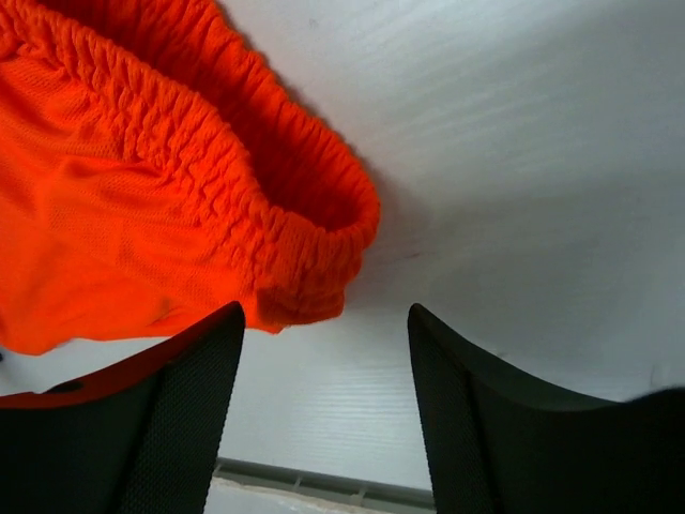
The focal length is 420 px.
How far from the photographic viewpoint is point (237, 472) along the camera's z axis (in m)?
0.35

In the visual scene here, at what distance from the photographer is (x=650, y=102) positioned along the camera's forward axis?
99mm

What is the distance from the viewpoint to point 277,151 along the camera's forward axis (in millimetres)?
141

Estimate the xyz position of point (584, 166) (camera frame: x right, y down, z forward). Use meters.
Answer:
(0.065, -0.026, 0.112)

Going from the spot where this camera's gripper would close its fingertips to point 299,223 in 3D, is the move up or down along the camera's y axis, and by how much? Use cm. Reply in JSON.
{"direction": "up", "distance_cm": 2.9}

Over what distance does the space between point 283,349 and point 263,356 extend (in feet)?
0.06

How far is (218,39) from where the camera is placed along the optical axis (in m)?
0.13

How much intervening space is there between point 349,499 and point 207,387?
226mm

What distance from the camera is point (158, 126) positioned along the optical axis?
0.14m

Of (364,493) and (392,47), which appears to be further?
(364,493)

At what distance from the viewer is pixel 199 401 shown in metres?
0.10

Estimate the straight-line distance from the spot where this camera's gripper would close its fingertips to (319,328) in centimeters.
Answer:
4.9

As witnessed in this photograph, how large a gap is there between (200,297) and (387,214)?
0.279ft

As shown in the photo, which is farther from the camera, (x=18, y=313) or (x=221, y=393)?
(x=18, y=313)

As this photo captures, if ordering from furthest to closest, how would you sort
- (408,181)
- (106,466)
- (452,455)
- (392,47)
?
(408,181) > (392,47) > (452,455) > (106,466)

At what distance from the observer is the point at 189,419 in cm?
9.8

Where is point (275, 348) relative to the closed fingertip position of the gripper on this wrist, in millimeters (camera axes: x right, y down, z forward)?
(-29, 28, 70)

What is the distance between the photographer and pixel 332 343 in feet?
0.65

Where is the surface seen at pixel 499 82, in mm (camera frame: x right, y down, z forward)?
(41, -47, 109)

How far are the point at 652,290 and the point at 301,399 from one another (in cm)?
17.8

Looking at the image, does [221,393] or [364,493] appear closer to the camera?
[221,393]

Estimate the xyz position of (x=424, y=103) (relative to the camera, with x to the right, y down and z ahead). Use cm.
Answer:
(2.3, -4.6, 11.9)

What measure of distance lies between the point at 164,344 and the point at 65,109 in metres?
0.11

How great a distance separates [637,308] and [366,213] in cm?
9.0

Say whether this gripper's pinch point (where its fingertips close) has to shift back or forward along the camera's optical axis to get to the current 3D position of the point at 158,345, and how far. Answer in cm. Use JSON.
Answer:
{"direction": "back", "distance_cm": 4.8}

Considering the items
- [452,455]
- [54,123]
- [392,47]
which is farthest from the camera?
[54,123]

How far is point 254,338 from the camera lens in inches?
8.73
